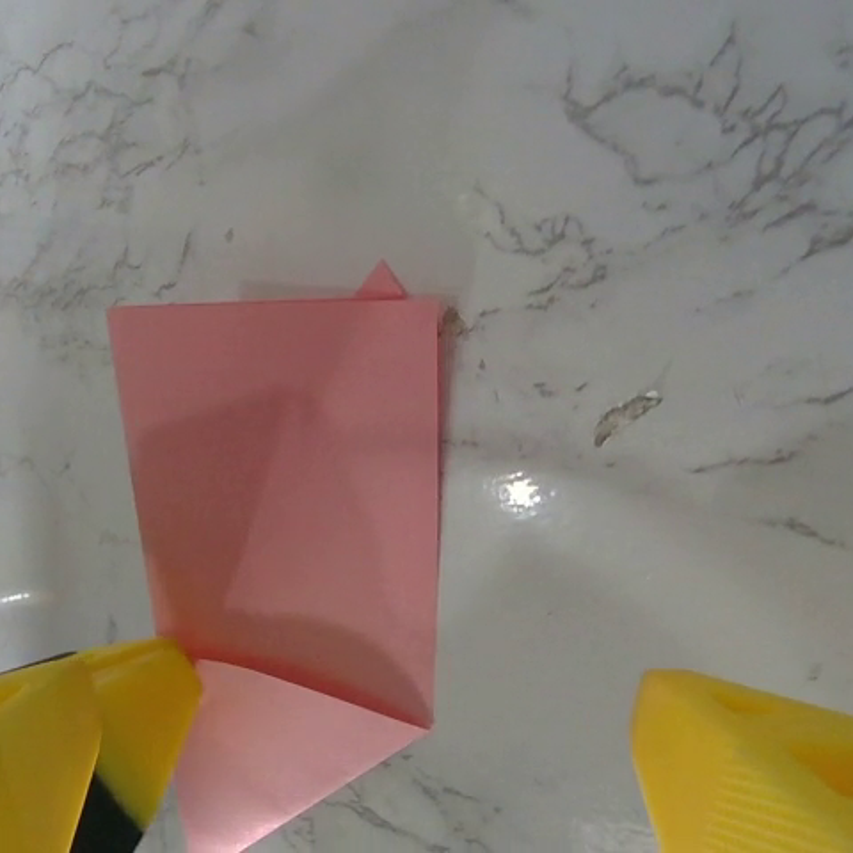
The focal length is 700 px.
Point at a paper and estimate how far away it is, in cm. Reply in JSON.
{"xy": [281, 418], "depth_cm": 18.4}
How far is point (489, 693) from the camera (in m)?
0.15
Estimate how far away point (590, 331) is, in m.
0.13
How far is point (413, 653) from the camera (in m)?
0.17
